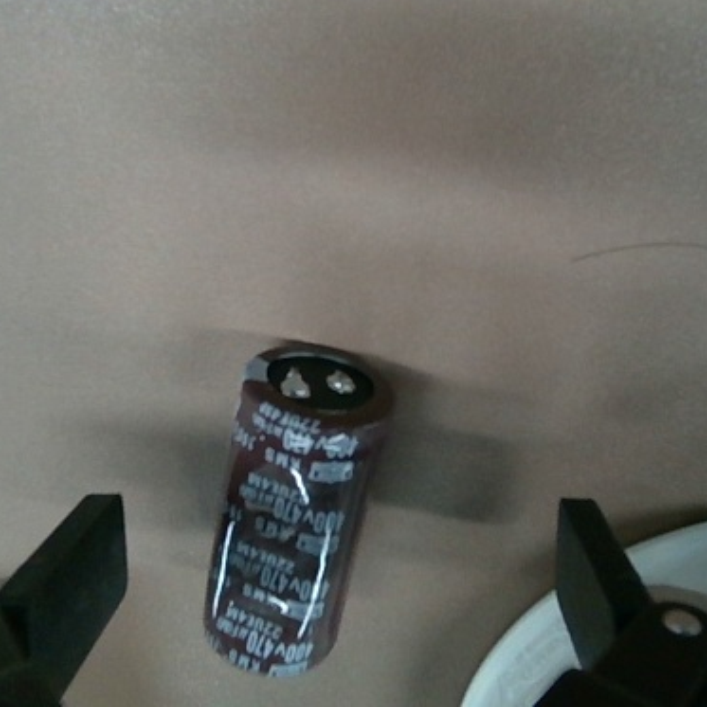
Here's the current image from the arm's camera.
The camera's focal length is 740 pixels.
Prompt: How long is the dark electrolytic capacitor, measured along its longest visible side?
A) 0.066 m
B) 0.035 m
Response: A) 0.066 m

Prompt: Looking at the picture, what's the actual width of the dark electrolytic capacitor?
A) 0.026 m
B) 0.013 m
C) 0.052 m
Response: A) 0.026 m

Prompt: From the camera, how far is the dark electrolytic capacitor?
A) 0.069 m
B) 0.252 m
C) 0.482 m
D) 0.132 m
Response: D) 0.132 m

